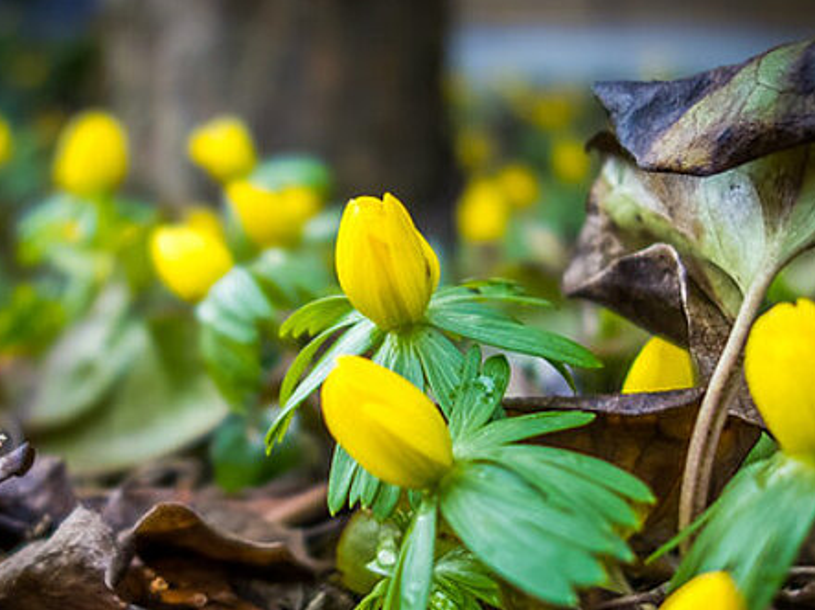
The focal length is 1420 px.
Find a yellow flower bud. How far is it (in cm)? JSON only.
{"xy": [808, 383], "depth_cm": 16.5}
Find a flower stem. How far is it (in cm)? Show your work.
Location: (718, 405)
Edge pixels: (679, 528), (760, 272)
Span in pixels = √((760 − 679)² + (528 − 272)²) = 269 px
Real span ≈ 3.7 cm
Depth = focal length × real span ÷ span in pixels = 1420 × 3.7 ÷ 269 = 19.5 cm
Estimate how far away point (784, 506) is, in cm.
16.8
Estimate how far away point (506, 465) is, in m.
0.179
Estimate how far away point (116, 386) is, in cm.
33.3
